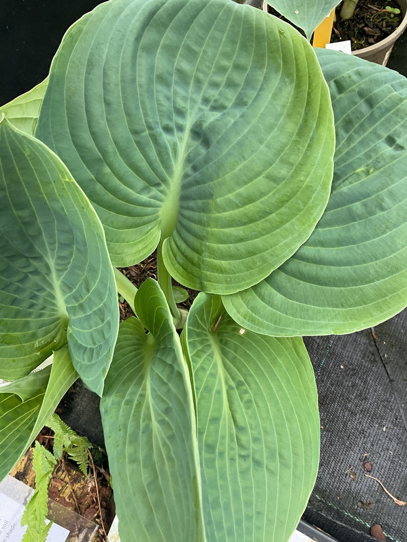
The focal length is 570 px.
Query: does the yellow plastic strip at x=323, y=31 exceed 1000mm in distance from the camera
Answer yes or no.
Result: no
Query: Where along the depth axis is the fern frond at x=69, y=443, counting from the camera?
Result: 65.8cm
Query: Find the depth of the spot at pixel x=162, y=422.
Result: 45.8cm
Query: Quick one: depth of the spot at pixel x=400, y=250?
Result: 47.2cm
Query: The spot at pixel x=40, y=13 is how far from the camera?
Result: 78.6cm
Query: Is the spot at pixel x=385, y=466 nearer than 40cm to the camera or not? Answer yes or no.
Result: no
